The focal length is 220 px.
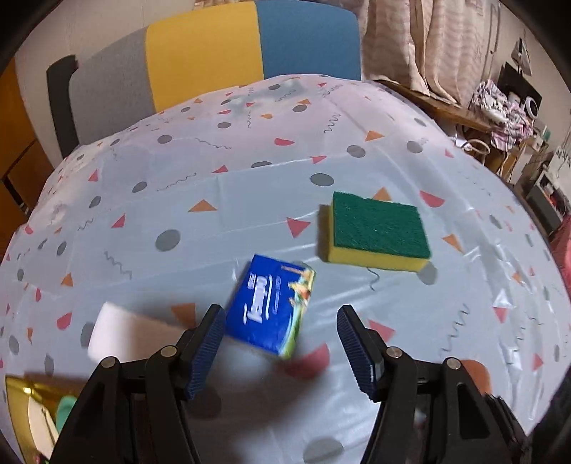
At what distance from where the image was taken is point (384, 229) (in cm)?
19.1

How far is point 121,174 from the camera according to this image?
0.306 meters

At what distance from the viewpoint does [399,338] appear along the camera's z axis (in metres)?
0.160

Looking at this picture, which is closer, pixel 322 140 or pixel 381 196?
pixel 381 196

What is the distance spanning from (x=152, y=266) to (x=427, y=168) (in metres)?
0.383

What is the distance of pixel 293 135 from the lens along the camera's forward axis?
34.8 centimetres

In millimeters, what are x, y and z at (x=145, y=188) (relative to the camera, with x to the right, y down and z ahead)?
(-205, -92, 280)

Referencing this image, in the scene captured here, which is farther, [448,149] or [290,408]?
[448,149]

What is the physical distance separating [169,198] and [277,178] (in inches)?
5.75

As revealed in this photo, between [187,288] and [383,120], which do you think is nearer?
[187,288]

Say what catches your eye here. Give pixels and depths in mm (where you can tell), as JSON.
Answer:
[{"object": "white foam block", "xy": [134, 337], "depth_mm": 134}, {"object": "cluttered wooden shelf", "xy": [493, 121]}, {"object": "blue tissue pack", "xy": [272, 309], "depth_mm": 151}, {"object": "gold-rimmed box", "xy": [21, 414]}]

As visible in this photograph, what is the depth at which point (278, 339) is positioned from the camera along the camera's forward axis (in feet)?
0.456

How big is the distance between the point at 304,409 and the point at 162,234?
0.736 ft

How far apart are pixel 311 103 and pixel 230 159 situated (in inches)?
8.74

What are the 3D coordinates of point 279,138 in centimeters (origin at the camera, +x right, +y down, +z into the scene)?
(-0.2, -19.5, 35.2)

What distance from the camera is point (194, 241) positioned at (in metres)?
0.216

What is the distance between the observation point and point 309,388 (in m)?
0.140

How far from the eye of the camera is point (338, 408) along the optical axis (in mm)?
130
